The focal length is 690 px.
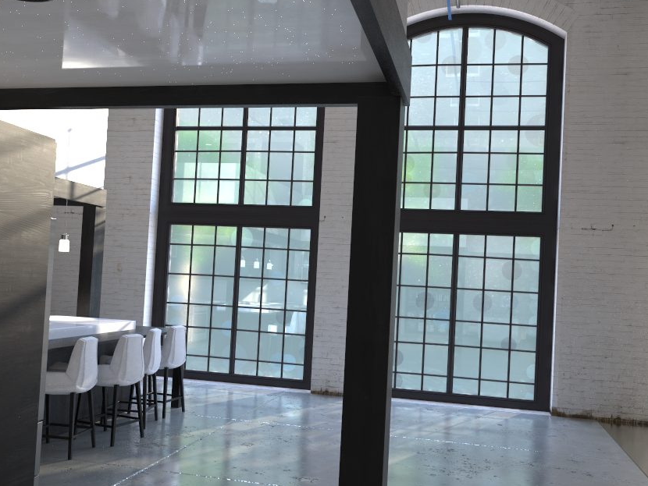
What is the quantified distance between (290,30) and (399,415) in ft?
21.0

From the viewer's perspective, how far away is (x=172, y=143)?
10050mm

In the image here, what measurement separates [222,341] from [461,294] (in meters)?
3.38

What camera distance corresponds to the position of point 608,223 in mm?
8457

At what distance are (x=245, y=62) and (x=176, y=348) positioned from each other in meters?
5.16

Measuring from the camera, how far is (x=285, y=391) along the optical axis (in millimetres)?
9103

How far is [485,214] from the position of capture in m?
9.03

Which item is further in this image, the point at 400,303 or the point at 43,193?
the point at 400,303

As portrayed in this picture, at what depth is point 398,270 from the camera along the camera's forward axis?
9.28 meters

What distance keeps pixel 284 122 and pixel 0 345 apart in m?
6.90

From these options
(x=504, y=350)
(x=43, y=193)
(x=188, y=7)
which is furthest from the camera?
(x=504, y=350)

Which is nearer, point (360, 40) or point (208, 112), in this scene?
point (360, 40)

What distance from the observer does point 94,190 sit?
7.55 meters

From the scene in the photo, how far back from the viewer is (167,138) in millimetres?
10071

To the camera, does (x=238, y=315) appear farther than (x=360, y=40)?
Yes

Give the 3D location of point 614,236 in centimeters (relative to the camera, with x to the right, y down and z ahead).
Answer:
(350, -7, 843)

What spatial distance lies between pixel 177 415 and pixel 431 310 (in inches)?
144

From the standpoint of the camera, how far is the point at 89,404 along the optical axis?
571 centimetres

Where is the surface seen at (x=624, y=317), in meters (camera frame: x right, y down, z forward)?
(3.60, 0.90, 8.35)

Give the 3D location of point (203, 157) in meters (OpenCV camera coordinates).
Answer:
(-1.74, -1.23, 9.99)

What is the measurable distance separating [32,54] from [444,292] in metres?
7.25

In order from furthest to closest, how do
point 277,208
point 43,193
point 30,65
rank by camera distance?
point 277,208, point 43,193, point 30,65

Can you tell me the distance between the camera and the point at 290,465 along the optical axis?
5.55 m
